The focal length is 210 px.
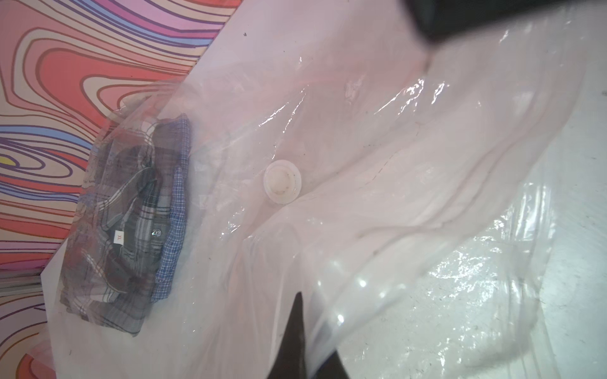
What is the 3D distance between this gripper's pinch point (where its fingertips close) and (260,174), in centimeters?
22.7

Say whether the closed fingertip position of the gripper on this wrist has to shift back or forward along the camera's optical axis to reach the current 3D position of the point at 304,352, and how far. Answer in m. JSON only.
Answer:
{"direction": "back", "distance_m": 0.028}

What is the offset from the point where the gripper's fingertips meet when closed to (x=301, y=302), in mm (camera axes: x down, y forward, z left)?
(-5, -7, 1)

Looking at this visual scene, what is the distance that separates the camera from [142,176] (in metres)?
0.322

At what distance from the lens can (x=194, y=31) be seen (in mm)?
423

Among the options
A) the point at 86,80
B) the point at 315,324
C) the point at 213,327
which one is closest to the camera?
the point at 315,324

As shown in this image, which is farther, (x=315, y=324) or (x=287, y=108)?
(x=287, y=108)

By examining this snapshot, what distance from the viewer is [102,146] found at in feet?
1.259

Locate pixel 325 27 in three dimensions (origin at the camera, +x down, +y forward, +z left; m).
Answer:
(-0.228, 0.325, -0.035)

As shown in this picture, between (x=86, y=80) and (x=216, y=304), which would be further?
(x=86, y=80)

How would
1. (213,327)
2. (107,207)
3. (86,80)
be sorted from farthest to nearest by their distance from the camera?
(86,80), (107,207), (213,327)

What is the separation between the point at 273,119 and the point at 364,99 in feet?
0.432

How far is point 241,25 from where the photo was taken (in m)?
0.400

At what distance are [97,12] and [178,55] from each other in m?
0.122

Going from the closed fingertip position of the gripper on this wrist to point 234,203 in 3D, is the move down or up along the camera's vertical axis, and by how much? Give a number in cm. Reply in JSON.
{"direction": "up", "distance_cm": 2.6}

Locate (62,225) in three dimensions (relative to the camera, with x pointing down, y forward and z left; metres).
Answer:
(0.085, 0.476, 0.542)

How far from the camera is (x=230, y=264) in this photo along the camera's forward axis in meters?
0.290

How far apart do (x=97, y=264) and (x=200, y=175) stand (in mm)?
193

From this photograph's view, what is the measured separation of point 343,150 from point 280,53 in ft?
0.647

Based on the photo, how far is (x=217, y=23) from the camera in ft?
1.437

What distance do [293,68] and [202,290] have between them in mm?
334

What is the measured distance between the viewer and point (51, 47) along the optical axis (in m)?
0.324

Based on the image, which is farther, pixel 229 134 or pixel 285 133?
pixel 229 134

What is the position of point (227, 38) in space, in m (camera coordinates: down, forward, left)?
(-0.266, 0.407, 0.145)

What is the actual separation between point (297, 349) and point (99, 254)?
0.402 m

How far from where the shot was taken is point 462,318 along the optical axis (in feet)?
0.627

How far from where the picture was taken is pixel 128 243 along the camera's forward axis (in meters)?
0.304
